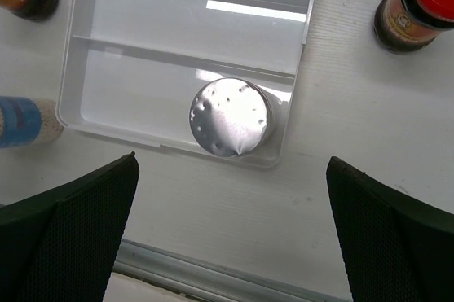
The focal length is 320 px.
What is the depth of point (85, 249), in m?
0.102
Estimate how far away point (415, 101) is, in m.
0.348
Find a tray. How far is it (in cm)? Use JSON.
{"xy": [180, 9], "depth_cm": 38.0}
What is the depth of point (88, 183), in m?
0.108
